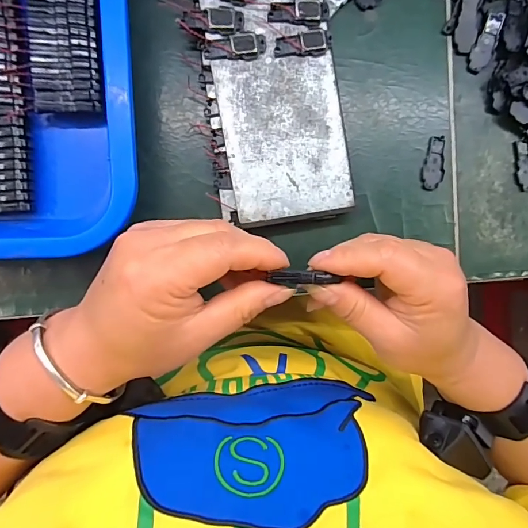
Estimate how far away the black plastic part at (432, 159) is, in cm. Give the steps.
Edge pixels: (433, 136), (432, 191)
True size ≈ 4.1 cm
Size in the image = sqrt((433 - 432)^2 + (191 - 136)^2) = 55 px
Focal length ≈ 400 px
Depth = focal length * true size / size in the image = 400 * 4.1 / 55 = 29.8 cm
